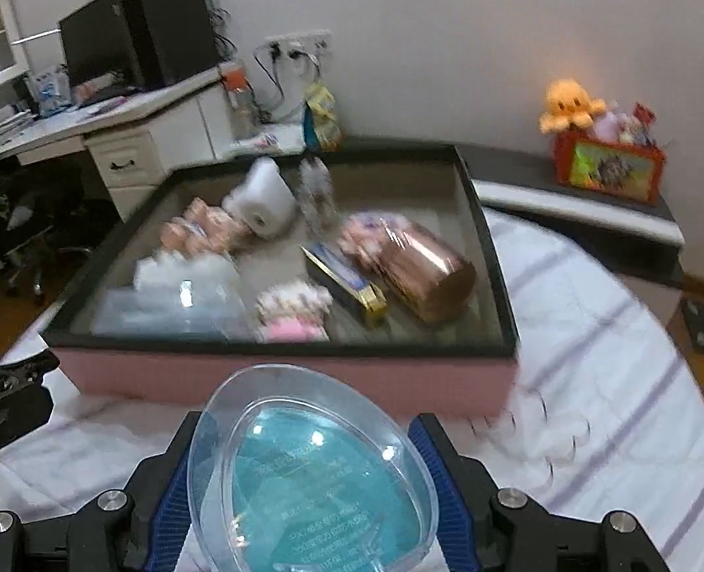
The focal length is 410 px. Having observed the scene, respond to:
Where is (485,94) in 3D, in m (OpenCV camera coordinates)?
(0.436, -0.612, 1.147)

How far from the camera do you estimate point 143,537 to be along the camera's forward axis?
0.192 feet

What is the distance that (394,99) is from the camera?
1.262m

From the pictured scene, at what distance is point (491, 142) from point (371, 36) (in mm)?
518

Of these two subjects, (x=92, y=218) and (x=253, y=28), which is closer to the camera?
(x=253, y=28)

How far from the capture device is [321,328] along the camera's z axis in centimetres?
23.5

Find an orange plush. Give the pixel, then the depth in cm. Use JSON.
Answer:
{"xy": [571, 104], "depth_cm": 91.9}

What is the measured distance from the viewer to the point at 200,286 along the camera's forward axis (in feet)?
0.687

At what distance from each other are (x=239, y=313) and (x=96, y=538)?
0.166 m

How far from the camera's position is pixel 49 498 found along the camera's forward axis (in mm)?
168

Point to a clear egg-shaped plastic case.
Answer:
(310, 493)

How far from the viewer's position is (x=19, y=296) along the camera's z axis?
1587mm

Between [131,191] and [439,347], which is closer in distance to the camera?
[439,347]

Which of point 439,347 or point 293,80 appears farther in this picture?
point 293,80

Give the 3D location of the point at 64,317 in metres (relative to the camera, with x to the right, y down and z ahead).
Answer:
(-0.195, 0.018, 0.227)

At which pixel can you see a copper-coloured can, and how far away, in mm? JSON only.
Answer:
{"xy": [422, 269], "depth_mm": 236}

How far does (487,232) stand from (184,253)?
0.204 metres

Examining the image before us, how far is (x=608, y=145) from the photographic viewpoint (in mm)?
906

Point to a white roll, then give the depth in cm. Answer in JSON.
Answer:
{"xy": [260, 203], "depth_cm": 32.1}

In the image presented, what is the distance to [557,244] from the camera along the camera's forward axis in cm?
31.1

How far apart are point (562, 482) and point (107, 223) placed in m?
2.332
